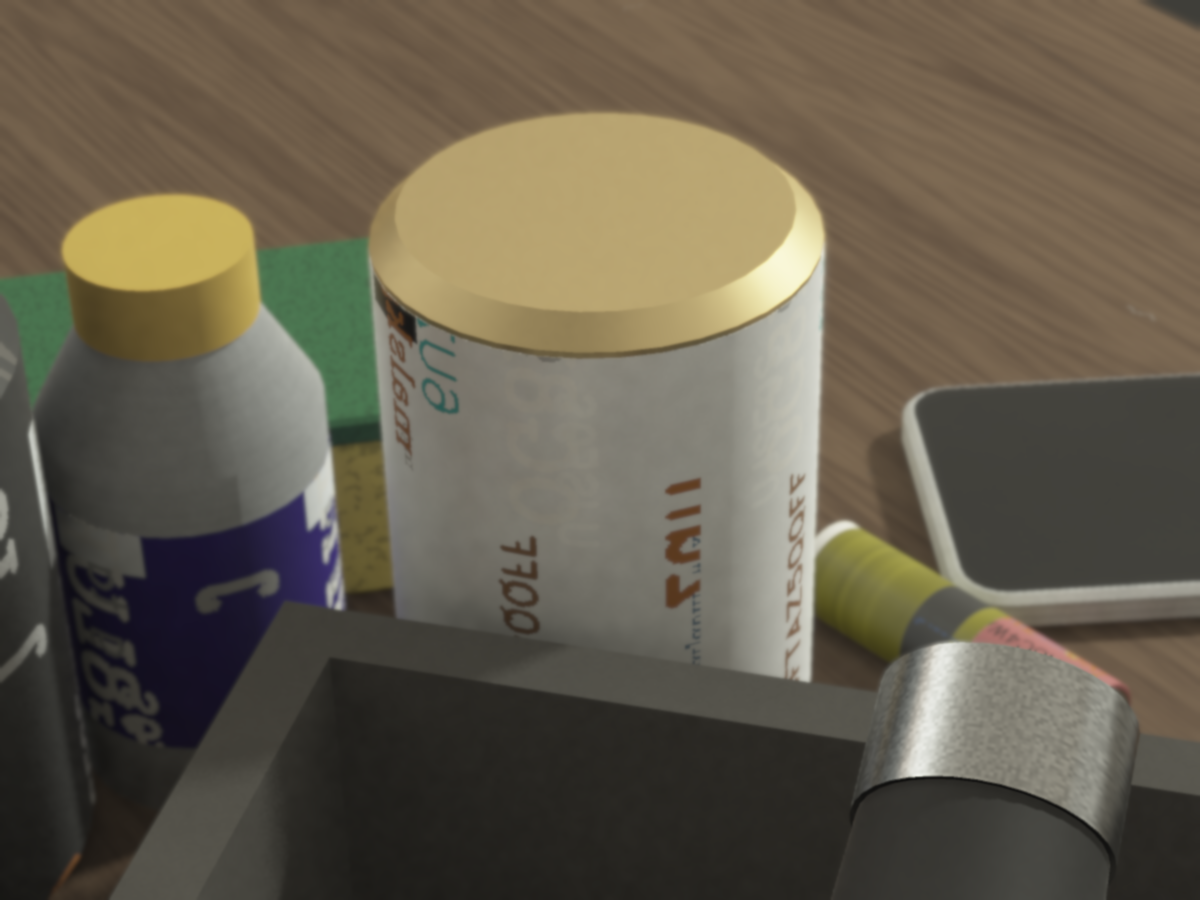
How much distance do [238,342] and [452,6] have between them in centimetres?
31.6

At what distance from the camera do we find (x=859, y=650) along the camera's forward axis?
500 mm

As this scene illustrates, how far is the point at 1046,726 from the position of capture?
0.963ft

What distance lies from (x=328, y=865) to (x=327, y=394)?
127mm

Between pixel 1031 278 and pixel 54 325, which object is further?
pixel 1031 278

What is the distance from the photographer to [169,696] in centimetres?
45.1

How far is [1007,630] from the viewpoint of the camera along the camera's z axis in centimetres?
47.5

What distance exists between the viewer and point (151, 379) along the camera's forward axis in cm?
42.5

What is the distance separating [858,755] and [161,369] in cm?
13.1

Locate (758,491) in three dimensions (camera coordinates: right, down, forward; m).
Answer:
(0.023, 0.006, 0.391)

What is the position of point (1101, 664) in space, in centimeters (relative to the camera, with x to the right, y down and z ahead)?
(9.2, 3.9, 49.5)

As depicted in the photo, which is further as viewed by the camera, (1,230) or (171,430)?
(1,230)

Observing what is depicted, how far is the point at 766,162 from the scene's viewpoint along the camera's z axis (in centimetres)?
40.1

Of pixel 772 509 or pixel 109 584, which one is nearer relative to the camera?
pixel 772 509

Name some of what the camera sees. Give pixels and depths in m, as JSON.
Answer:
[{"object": "can", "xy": [604, 390], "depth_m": 0.370}]

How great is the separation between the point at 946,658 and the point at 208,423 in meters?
0.164

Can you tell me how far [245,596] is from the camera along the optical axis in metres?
0.443

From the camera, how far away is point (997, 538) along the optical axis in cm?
51.4
